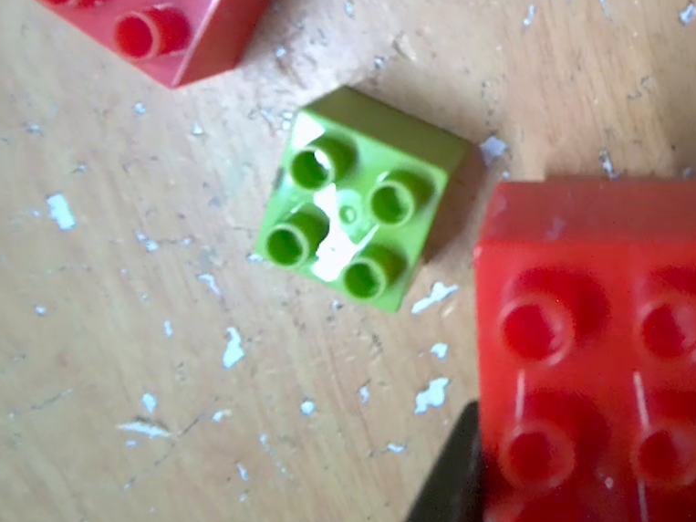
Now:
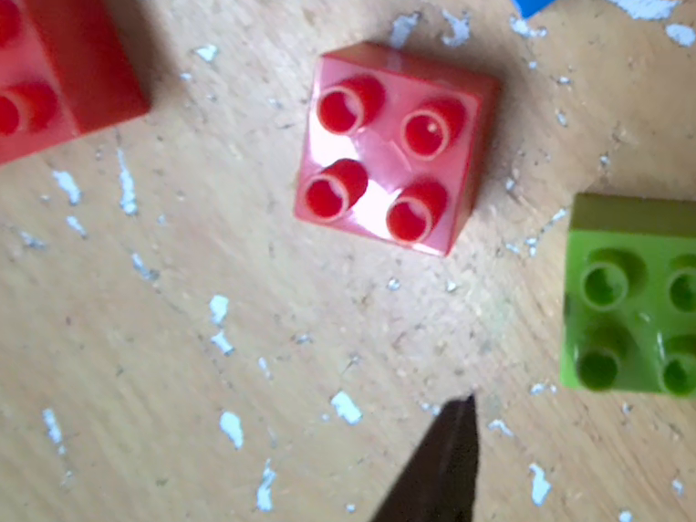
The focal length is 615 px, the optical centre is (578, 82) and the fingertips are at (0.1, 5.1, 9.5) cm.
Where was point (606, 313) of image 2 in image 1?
[310, 197]
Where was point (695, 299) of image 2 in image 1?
[400, 214]
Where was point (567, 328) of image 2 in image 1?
[273, 200]
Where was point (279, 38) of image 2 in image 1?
out of view
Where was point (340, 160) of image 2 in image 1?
out of view
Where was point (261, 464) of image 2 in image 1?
out of view
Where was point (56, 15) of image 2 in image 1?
out of view
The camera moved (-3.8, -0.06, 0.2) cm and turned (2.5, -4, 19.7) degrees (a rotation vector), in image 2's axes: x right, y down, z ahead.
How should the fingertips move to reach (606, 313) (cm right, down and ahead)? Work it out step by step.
Same point in image 1: (310, 197)
Lens distortion: small
Without the rotation = (310, 197) rotated by (-2.5, 4, -19.7) degrees = (414, 297)
Shift in x = 414 − 606 = -192 px
Pixels from centre = 414 − 578 = -164 px
Depth = (focal length × move right − pixels from centre × move ahead) / shift = (615 × (-3.8) − (-164) × 0.2) / (-192) = (-2337 − (-32.8)) / (-192) = -2304.2 / (-192) = 12.0 cm
Right of the camera ≈ 0.5 cm
Down from the camera ≈ 4.2 cm
Offset = (right, down, depth) − fingertips = (0.5, 4.2, 12.0) − (0.1, 5.1, 9.5) = (0.4, -0.9, 2.5) cm
Between the fingers? no
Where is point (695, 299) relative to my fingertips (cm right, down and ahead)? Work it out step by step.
Same point in image 1: (400, 214)
Lens distortion: small
Without the rotation = (400, 214) rotated by (-2.5, 4, -19.7) degrees = (502, 285)
Shift in x = 502 − 695 = -193 px
Pixels from centre = 502 − 578 = -76 px
Depth = (focal length × move right − pixels from centre × move ahead) / shift = (615 × (-3.8) − (-76) × 0.2) / (-193) = (-2337 − (-15.2)) / (-193) = -2321.8 / (-193) = 12.0 cm
Right of the camera ≈ 2.3 cm
Down from the camera ≈ 3.9 cm
Offset = (right, down, depth) − fingertips = (2.3, 3.9, 12.0) − (0.1, 5.1, 9.5) = (2.2, -1.2, 2.5) cm
Between the fingers? no
